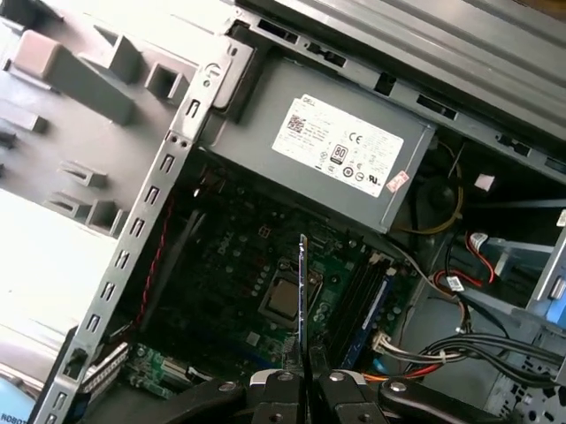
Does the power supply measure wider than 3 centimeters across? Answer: yes
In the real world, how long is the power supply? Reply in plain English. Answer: Probably 11.8 centimeters.
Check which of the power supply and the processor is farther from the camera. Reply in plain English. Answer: Probably the processor.
